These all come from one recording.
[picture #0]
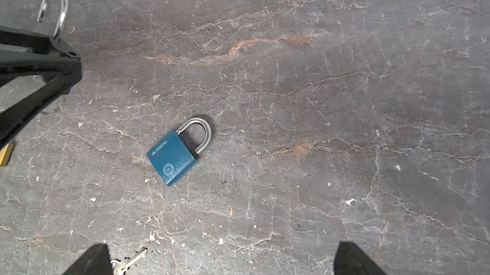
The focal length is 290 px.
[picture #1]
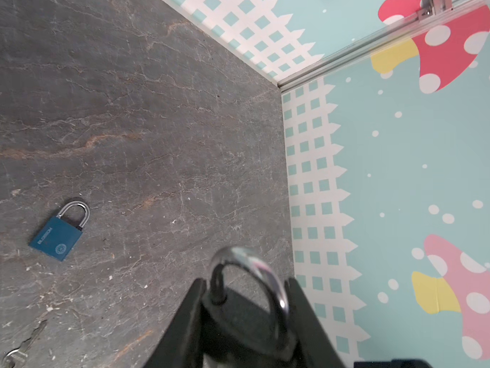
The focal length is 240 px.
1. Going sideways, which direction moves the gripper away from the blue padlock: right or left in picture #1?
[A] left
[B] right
B
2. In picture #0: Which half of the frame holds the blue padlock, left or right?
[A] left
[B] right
A
